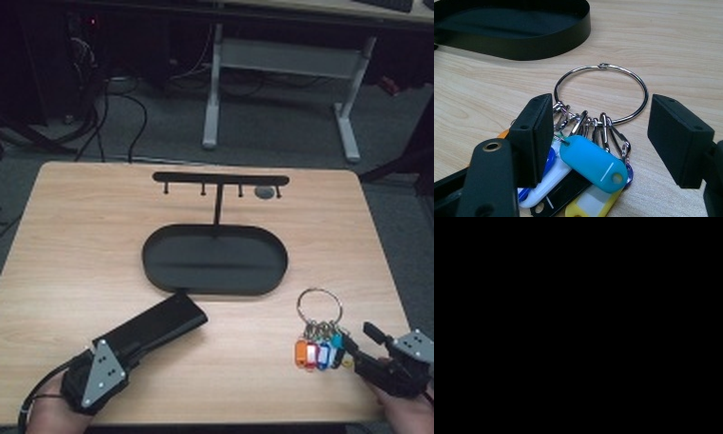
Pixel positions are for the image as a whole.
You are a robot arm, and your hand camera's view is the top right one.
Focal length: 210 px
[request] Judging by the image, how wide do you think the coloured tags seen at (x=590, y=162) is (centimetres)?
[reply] Roughly 2 cm.
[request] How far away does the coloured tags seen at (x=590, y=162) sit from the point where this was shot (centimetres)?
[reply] It's 13 cm away.
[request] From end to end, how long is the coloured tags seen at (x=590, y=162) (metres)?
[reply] It's about 0.05 m long.
